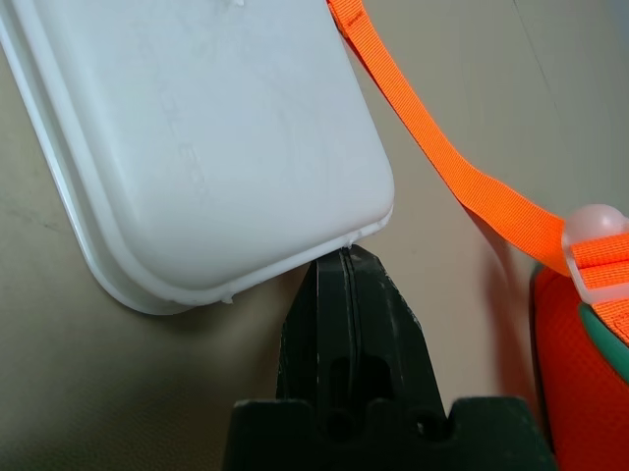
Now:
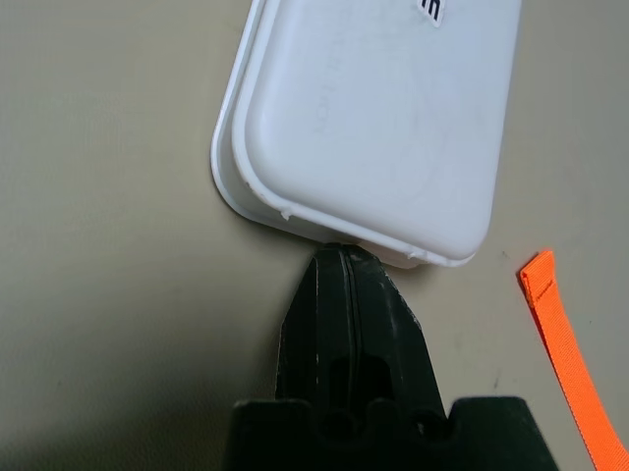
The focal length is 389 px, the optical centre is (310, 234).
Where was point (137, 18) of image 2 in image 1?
out of view
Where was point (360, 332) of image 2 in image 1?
on the gripper
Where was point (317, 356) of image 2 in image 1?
on the gripper
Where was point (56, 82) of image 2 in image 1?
out of view
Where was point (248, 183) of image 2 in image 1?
moved
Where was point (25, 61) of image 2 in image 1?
out of view
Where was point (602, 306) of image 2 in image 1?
[437, 45]
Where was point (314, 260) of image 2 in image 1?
on the gripper
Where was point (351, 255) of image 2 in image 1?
on the gripper
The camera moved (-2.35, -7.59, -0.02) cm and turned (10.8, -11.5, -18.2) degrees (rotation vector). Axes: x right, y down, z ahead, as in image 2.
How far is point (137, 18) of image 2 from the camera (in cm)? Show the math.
Same point in image 1: out of view, so can't triangulate
Depth ≈ 11.4 cm
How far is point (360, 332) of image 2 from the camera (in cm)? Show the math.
Same point in image 1: it moves with the camera, so can't triangulate
Depth ≈ 8.5 cm
